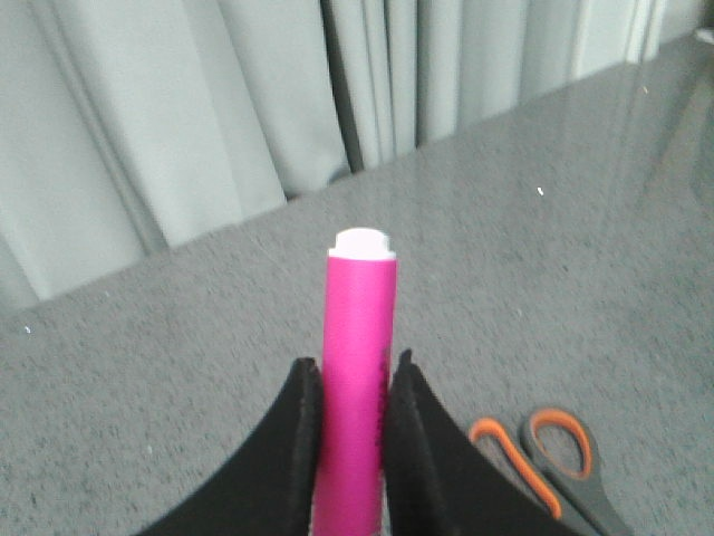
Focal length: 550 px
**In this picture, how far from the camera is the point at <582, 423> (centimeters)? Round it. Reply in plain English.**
The range from the camera to the point at <582, 423> is 32 centimetres.

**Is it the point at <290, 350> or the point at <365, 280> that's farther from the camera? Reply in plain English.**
Of the point at <290, 350> and the point at <365, 280>, the one with the larger depth is the point at <290, 350>.

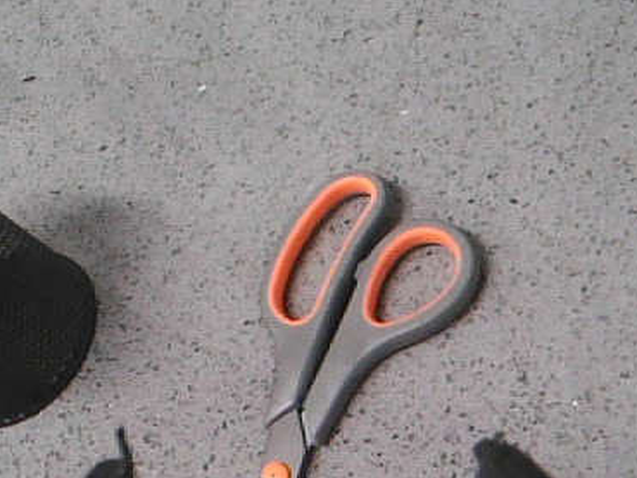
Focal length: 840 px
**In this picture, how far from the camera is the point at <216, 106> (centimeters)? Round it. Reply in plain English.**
The range from the camera to the point at <216, 106> is 39 centimetres.

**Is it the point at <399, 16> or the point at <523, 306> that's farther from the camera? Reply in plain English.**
Of the point at <399, 16> and the point at <523, 306>, the one with the larger depth is the point at <399, 16>.

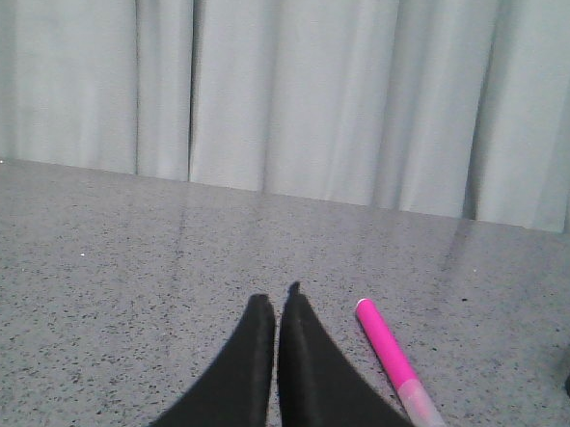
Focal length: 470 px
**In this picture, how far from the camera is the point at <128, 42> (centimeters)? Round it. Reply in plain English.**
The range from the camera to the point at <128, 42> is 61 centimetres.

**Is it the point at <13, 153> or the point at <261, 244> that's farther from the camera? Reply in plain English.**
Of the point at <13, 153> and the point at <261, 244>, the one with the larger depth is the point at <13, 153>.

